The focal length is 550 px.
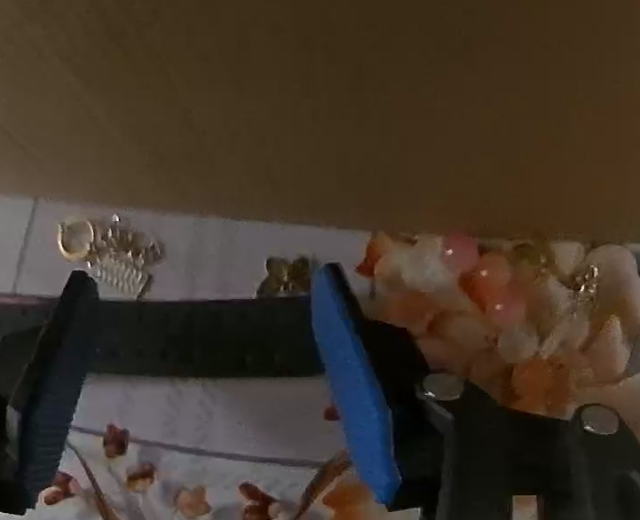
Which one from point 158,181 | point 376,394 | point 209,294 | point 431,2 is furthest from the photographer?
point 209,294

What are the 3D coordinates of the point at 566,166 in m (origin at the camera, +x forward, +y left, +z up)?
(0.101, -0.050, 0.016)

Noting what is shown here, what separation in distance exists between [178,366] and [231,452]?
0.03 m

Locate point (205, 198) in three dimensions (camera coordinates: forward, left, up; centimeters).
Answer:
(14.1, 3.0, 1.6)

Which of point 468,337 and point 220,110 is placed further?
point 468,337

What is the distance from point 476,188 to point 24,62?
0.10 m

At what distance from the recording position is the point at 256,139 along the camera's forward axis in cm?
10.3

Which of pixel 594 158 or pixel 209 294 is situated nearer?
pixel 594 158

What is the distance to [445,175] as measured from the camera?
0.364 feet

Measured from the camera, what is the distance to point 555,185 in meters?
0.11

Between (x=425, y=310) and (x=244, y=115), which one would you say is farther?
(x=425, y=310)

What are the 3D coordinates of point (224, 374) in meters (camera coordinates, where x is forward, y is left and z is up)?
(0.146, 0.025, -0.032)

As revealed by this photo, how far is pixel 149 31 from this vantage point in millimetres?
72

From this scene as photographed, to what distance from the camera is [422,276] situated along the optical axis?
5.87 inches

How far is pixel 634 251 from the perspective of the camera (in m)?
0.15

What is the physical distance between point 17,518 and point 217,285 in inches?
3.74

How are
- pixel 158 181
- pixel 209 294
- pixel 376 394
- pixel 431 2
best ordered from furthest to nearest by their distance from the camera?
pixel 209 294 > pixel 158 181 > pixel 376 394 > pixel 431 2

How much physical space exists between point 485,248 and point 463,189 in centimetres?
3.7

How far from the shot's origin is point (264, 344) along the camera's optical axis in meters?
0.15

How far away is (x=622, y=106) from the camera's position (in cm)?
7.8

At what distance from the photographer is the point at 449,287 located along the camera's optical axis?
14.8cm

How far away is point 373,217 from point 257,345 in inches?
1.81

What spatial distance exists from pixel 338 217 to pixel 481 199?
40mm
